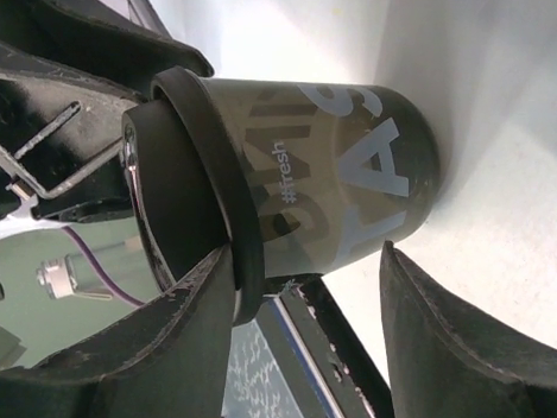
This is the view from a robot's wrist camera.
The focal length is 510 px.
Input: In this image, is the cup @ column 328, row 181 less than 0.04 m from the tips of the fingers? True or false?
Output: True
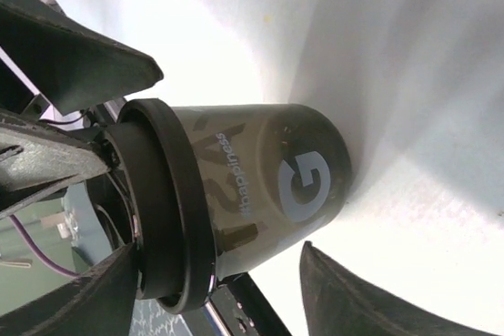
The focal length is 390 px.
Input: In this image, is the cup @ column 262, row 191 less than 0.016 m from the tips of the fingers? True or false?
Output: False
